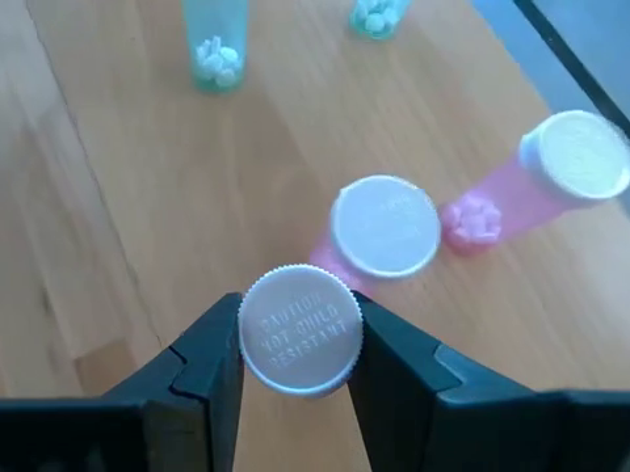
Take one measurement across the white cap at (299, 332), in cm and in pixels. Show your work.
True span ≈ 2.6 cm
Endpoints: (299, 265), (299, 395)
Apparent span = 395 - 265 = 130 px
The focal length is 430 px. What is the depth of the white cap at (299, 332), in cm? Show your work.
Distance from the camera = focal length · true span / apparent span = 430 · 2.6 / 130 = 8.6 cm
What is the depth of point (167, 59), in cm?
18.6
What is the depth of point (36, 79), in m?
0.347
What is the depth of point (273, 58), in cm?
19.1
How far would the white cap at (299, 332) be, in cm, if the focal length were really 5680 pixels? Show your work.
Distance from the camera = focal length · true span / apparent span = 5680 · 2.6 / 130 = 113.6 cm
